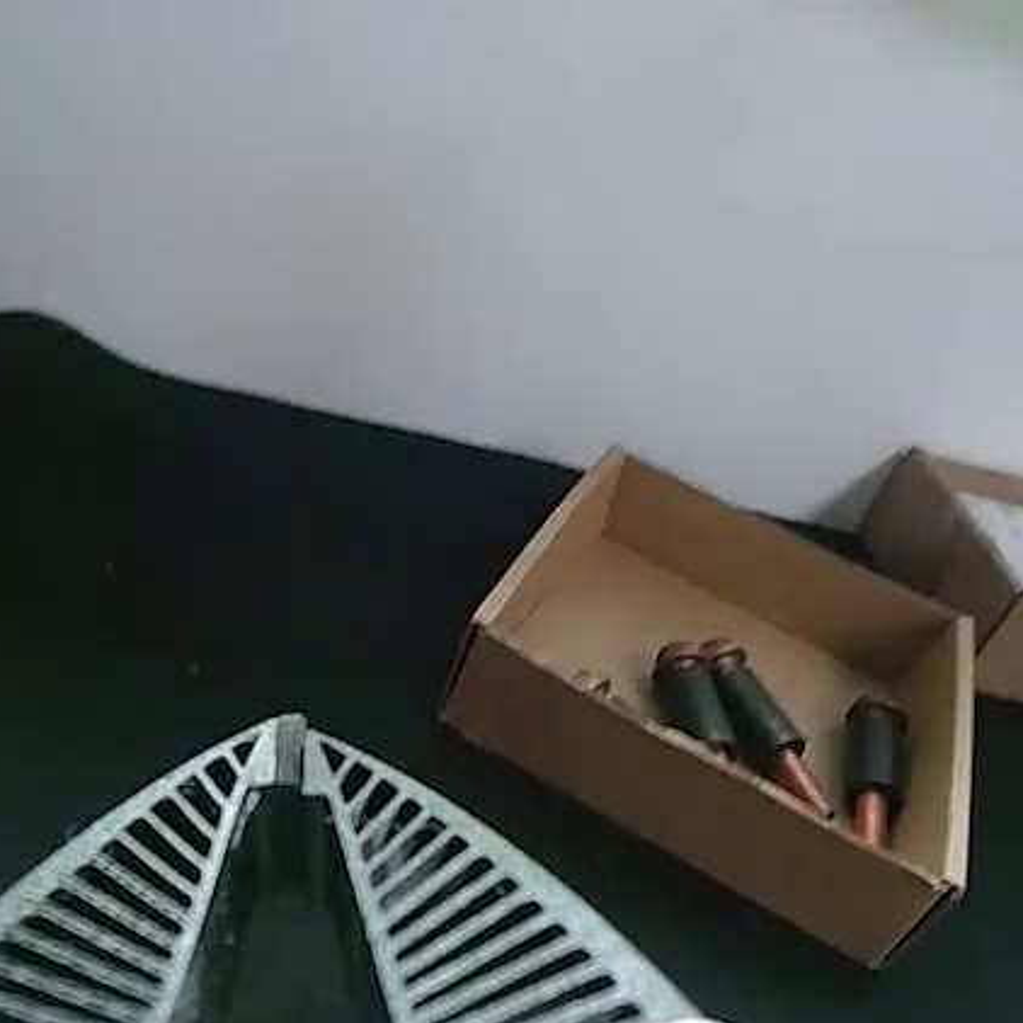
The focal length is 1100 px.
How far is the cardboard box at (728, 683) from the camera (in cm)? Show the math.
Real size ≈ 15.6 cm
Edges: (515, 562), (968, 820)
Size in the image = √((968 − 515)² + (820 − 562)²) = 521 px
Distance = focal length × real size ÷ size in the image = 1100 × 15.6 ÷ 521 = 32.9 cm
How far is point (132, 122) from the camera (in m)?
0.40
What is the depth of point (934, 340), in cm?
47.5
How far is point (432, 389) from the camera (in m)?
0.47
